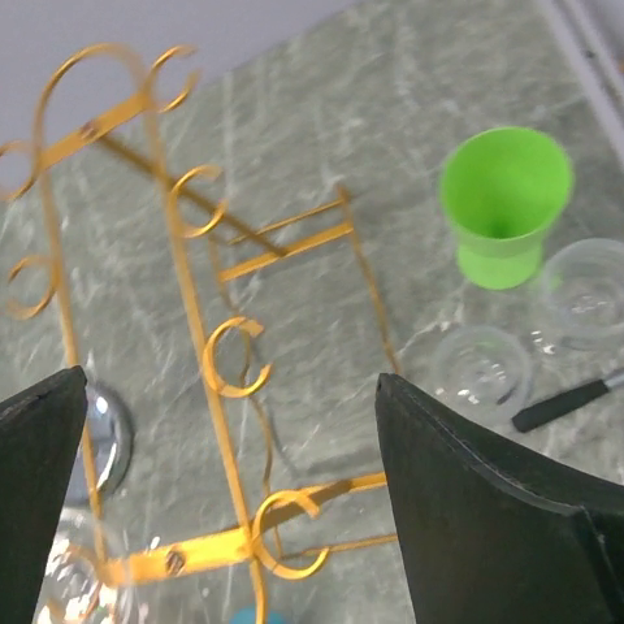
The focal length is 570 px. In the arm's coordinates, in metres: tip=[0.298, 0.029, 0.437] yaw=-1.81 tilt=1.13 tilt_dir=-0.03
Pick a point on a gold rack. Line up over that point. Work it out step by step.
Gold rack: at (221, 549)
Going straight down, the gripper lands at: (437, 418)
Gap right in the image: about -0.053 m
Gap up in the image: about -0.063 m
Image right, in the arm's axes = (cos(yaw), sin(yaw)) = (cos(-1.81), sin(-1.81)) = (-0.237, -0.972)
Image up, in the arm's axes = (-sin(yaw), cos(yaw)) = (0.972, -0.237)
Move = gap right * image right + gap up * image up = -0.053 * (-0.237, -0.972) + (-0.063) * (0.972, -0.237) = (-0.049, 0.066) m
Goal = tip + move = (0.298, 0.029) + (-0.049, 0.066) = (0.249, 0.095) m
Distance to move = sqrt((-0.049)^2 + 0.066^2) = 0.082 m
Lined up before the move (within 0.02 m)? 0.082 >= 0.02, so no
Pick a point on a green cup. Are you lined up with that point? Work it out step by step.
Green cup: at (505, 185)
Going straight down, the gripper lands at: (437, 418)
Gap right in the image: about 0.077 m
Gap up in the image: about 0.166 m
Image right, in the arm's axes = (cos(yaw), sin(yaw)) = (cos(-1.81), sin(-1.81)) = (-0.237, -0.972)
Image up, in the arm's axes = (-sin(yaw), cos(yaw)) = (0.972, -0.237)
Move = gap right * image right + gap up * image up = 0.077 * (-0.237, -0.972) + 0.166 * (0.972, -0.237) = (0.143, -0.114) m
Goal = tip + move = (0.298, 0.029) + (0.143, -0.114) = (0.441, -0.085) m
Distance to move = sqrt(0.143^2 + (-0.114)^2) = 0.183 m
Lined up (within 0.02 m)? 0.183 >= 0.02, so no
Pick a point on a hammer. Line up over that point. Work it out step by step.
Hammer: at (562, 403)
Going straight down, the gripper lands at: (437, 418)
Gap right in the image: about 0.106 m
Gap up in the image: about 0.010 m
Image right, in the arm's axes = (cos(yaw), sin(yaw)) = (cos(-1.81), sin(-1.81)) = (-0.237, -0.972)
Image up, in the arm's axes = (-sin(yaw), cos(yaw)) = (0.972, -0.237)
Move = gap right * image right + gap up * image up = 0.106 * (-0.237, -0.972) + 0.010 * (0.972, -0.237) = (-0.015, -0.105) m
Goal = tip + move = (0.298, 0.029) + (-0.015, -0.105) = (0.283, -0.076) m
Distance to move = sqrt((-0.015)^2 + (-0.105)^2) = 0.106 m
Lined up before the move (within 0.02 m)? 0.106 >= 0.02, so no
